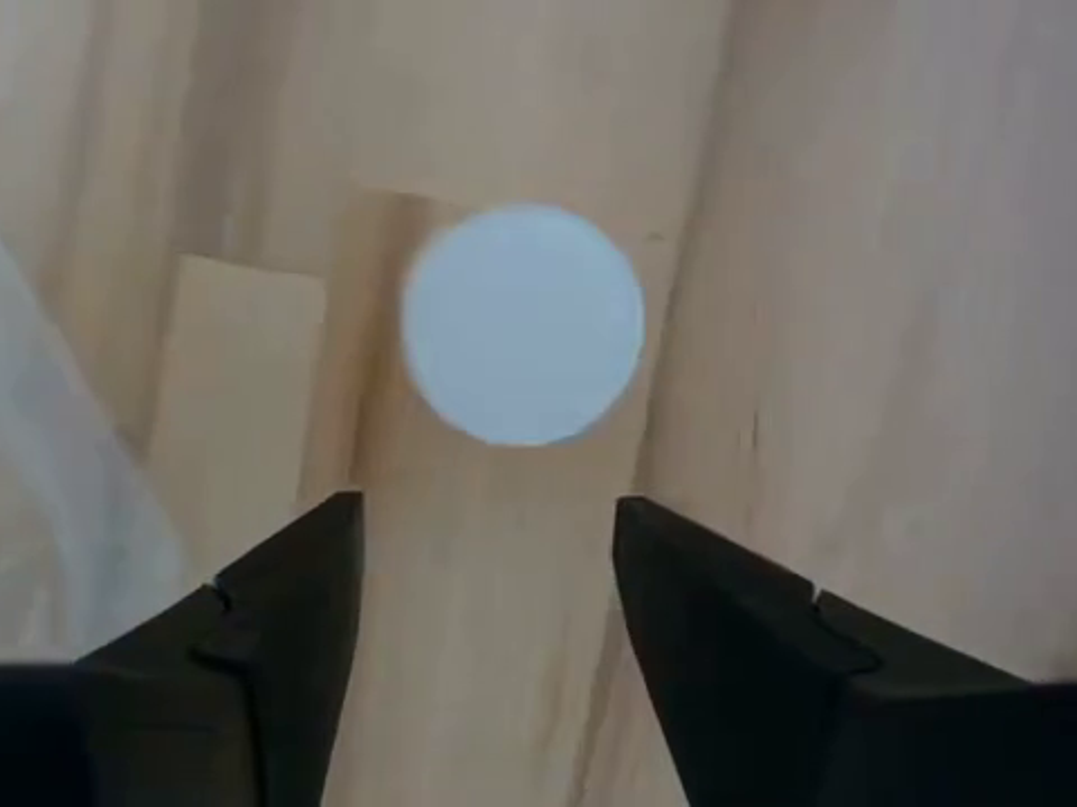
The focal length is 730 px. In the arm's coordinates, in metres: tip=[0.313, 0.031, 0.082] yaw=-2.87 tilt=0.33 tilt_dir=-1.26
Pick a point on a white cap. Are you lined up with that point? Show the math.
White cap: pixel (521, 326)
Where the gripper would land: (478, 470)
Gap right in the image ≈ 0.006 m
Gap up in the image ≈ 0.035 m
Image right, in the arm's axes = (cos(yaw), sin(yaw)) = (cos(-2.87), sin(-2.87)) = (-0.963, -0.268)
Image up, in the arm's axes = (-sin(yaw), cos(yaw)) = (0.268, -0.963)
Move = gap right × image right + gap up × image up = 0.006 × (-0.963, -0.268) + 0.035 × (0.268, -0.963) = (0.004, -0.035) m
New position = tip + move = (0.313, 0.031) + (0.004, -0.035) = (0.317, -0.004) m
Length of the move = √(0.004² + (-0.035)²) = 0.035 m
Lined up (within 0.02 m)? 0.035 ≥ 0.02, so no
